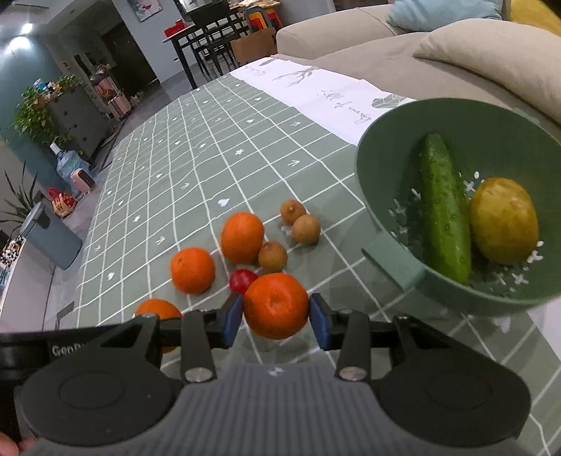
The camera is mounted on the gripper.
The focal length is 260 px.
From the viewpoint of this photo, point [187, 228] is 12.4 inches away.
Point [340, 227] is at a depth of 9.4 inches.
A string stretched from point [361, 206] to point [187, 228] would measure 8.1 inches.
Of point [152, 89] and point [428, 136], the shallower in depth is point [428, 136].
The range from the camera to point [361, 206] is 9.7 inches.
